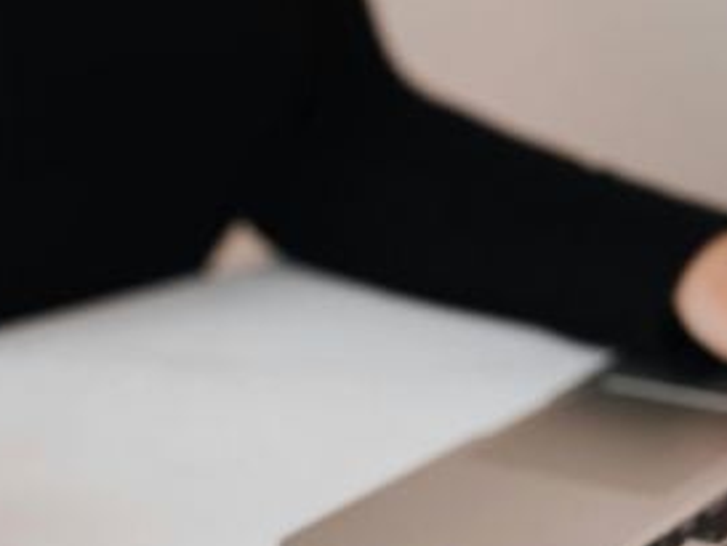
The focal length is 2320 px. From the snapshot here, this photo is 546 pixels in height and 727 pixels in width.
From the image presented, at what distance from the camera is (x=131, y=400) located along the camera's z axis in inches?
41.6

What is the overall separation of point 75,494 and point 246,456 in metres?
0.08

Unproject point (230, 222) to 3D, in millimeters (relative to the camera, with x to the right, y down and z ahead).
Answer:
(-76, -29, 1333)

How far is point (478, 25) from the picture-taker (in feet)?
7.57

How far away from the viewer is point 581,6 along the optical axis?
2391mm

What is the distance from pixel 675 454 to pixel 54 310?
378 mm

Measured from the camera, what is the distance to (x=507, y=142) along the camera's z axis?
1.30 m

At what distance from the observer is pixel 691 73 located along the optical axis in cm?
251

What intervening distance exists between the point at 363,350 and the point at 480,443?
160 mm

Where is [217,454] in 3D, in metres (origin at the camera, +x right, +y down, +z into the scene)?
(-0.06, 0.08, 0.99)

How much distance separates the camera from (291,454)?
992 mm

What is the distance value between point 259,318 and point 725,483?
1.06 feet

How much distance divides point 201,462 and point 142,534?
8 centimetres

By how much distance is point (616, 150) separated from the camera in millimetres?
2490

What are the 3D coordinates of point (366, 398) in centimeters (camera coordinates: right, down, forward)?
(0, 6, 107)

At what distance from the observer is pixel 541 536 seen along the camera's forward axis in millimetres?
878

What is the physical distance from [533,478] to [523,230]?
0.29 m

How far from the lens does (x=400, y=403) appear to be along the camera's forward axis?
1061 millimetres
